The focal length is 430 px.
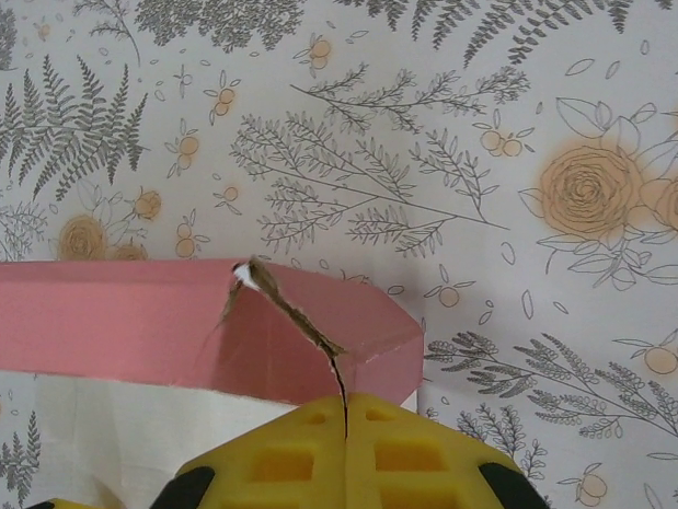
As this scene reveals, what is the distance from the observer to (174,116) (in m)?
0.260

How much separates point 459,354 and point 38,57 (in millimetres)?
342

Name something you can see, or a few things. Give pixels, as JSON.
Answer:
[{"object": "paper box", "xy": [117, 324]}]

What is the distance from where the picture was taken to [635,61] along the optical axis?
0.187 m

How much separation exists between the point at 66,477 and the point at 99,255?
0.140m

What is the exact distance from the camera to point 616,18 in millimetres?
191

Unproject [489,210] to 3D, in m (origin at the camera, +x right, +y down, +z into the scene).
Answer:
(0.071, -0.021, 0.201)

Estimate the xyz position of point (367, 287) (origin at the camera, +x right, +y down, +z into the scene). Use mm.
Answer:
(13, 15, 202)

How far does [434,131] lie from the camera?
0.212 meters

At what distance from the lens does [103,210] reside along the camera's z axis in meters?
0.271

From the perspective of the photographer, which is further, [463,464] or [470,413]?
[470,413]

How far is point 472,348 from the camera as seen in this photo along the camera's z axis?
0.199 metres

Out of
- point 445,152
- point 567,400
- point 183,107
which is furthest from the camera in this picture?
point 183,107

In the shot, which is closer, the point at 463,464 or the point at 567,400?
the point at 463,464

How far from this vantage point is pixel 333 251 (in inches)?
8.78

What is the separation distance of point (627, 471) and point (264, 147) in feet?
0.756

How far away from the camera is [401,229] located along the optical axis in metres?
0.213

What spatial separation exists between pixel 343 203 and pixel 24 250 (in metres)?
0.228
